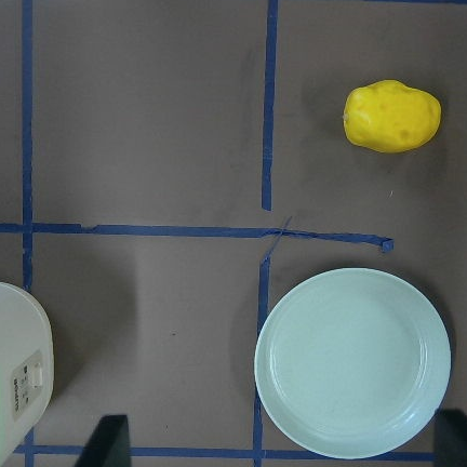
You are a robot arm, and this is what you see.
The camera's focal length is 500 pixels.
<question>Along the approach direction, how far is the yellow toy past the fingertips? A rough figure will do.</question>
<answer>approx. 304mm</answer>
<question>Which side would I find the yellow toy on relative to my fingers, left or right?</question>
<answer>right</answer>
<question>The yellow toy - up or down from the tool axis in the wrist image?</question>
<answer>up</answer>
